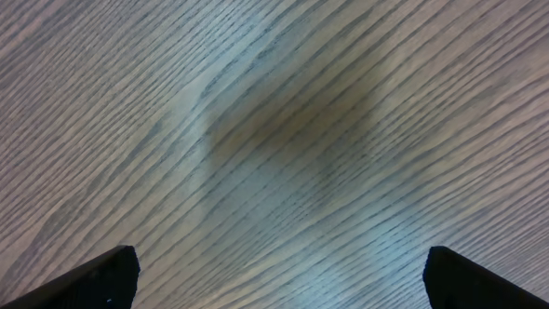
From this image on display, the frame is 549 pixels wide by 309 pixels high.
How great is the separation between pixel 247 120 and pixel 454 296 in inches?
5.90

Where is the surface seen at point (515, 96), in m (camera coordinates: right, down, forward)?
(0.157, -0.038, 0.193)

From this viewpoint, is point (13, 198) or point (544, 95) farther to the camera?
point (13, 198)

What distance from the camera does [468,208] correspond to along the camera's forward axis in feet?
0.699

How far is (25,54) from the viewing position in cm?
19.1

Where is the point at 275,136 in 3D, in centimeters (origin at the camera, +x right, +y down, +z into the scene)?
(0.1, -1.2, 20.2)

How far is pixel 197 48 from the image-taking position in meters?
0.189

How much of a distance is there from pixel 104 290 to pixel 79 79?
0.540 ft

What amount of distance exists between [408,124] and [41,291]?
7.86 inches

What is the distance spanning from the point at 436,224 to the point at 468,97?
0.091 meters

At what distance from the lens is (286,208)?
0.215 m

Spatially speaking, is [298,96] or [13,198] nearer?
[298,96]

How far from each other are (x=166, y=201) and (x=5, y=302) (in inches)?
6.31

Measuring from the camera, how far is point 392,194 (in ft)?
0.692

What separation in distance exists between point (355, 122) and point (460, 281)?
13.4cm

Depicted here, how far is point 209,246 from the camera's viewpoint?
223 mm

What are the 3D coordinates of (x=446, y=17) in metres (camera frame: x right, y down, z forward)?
(0.105, -0.084, 0.182)

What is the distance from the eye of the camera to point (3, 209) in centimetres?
21.8

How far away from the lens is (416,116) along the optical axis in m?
0.197

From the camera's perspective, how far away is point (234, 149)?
20.5cm
